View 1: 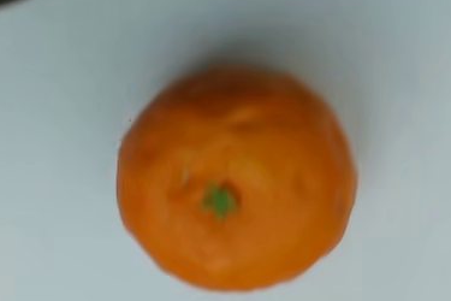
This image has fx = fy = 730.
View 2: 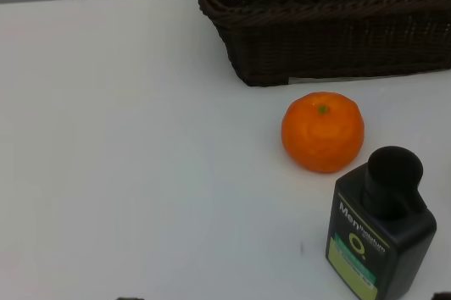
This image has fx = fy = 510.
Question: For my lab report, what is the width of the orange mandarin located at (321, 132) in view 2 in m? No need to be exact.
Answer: 0.07 metres

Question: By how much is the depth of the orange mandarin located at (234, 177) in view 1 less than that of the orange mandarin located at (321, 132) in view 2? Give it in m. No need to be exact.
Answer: 0.23 metres

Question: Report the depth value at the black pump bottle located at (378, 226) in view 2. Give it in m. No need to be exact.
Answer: 0.32 metres

